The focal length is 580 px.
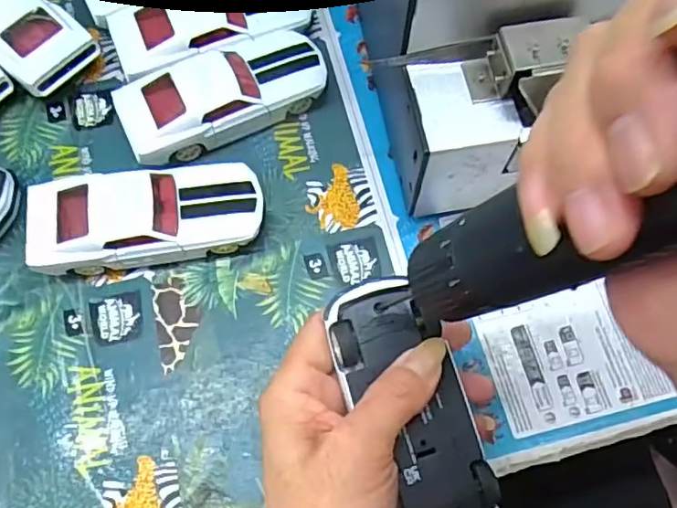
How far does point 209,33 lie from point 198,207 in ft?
0.385

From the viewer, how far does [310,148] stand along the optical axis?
0.373 meters

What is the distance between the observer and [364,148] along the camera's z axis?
0.373m

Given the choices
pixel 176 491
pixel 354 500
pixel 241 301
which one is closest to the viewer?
pixel 354 500

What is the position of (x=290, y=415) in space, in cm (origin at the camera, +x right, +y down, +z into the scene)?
(-2.0, 6.8, 24.7)

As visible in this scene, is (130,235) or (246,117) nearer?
(130,235)

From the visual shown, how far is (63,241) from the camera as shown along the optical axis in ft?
1.037

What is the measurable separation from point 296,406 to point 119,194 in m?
0.157

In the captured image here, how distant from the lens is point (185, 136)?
0.347 m

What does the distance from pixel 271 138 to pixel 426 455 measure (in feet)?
0.714

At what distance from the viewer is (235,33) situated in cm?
37.3

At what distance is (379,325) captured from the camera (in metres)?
0.270

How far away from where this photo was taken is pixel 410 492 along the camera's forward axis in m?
0.254

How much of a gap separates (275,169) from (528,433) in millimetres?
213

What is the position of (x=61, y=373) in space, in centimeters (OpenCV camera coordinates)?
(-15.2, 6.6, 32.0)

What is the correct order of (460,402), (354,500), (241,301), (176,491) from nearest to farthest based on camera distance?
(354,500) → (460,402) → (176,491) → (241,301)

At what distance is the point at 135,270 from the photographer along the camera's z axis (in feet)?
1.121

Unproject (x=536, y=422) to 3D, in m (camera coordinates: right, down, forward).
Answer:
(0.106, 0.090, 0.312)

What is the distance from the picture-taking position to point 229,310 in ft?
1.094

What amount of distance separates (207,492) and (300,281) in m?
0.123

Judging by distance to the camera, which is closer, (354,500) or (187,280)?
(354,500)

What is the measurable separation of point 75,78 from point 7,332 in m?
0.167

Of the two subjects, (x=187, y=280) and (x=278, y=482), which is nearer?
(x=278, y=482)
